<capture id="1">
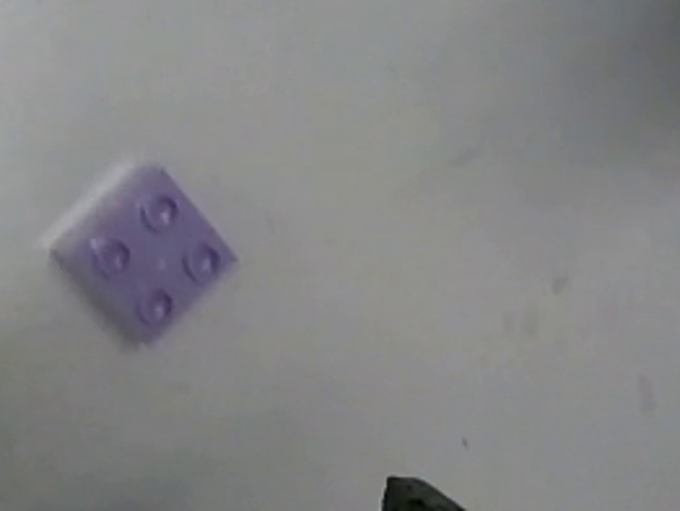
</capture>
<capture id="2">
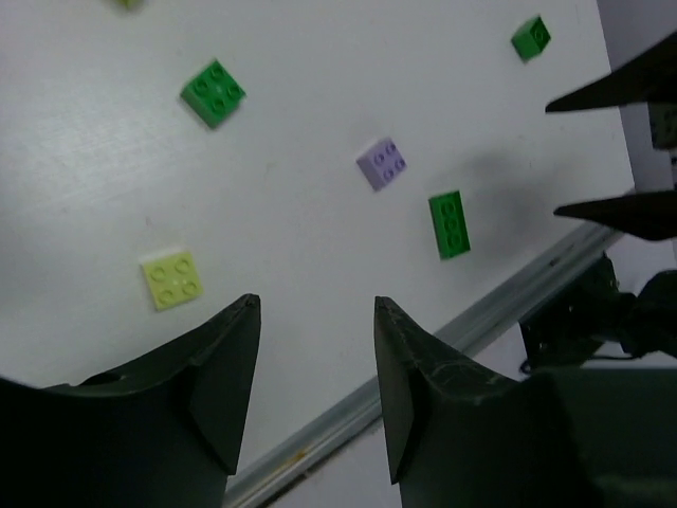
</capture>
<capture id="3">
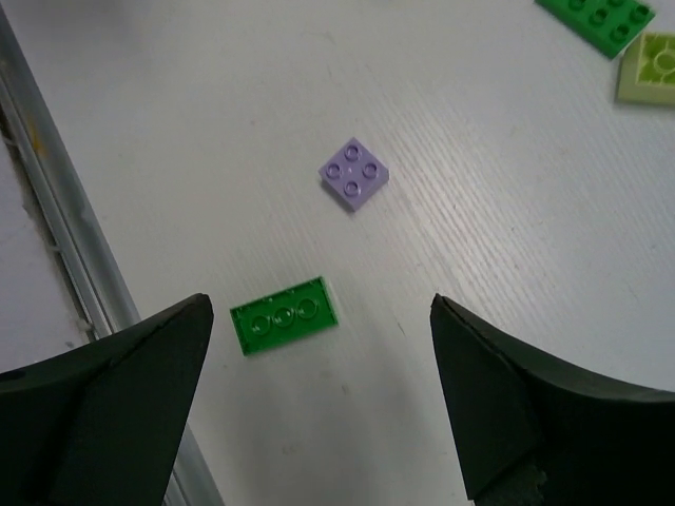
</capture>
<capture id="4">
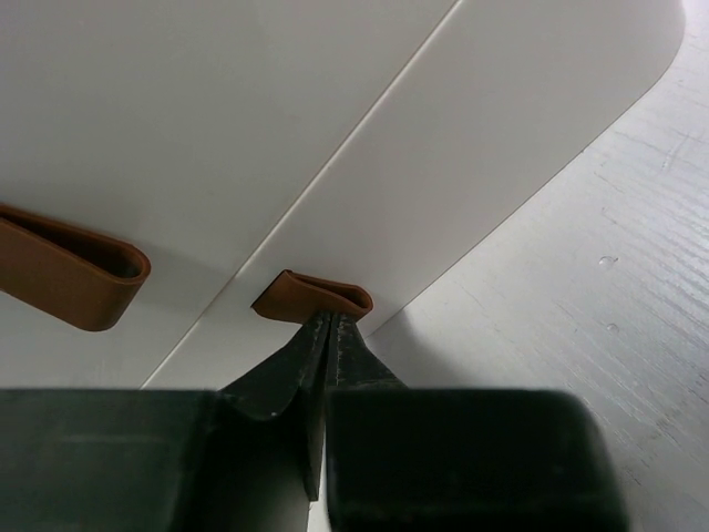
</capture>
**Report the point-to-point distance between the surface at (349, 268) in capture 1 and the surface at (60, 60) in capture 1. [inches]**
3.8 inches.

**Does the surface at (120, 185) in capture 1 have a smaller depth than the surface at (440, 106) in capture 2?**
Yes.

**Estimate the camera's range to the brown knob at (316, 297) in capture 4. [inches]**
5.5 inches.

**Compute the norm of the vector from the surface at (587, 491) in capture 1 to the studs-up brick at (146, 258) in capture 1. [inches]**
6.9 inches.

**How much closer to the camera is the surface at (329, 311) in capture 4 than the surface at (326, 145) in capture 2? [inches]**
8.3 inches.

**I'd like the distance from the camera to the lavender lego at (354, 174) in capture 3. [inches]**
10.0 inches.

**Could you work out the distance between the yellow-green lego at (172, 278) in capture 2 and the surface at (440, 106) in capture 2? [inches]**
12.2 inches.

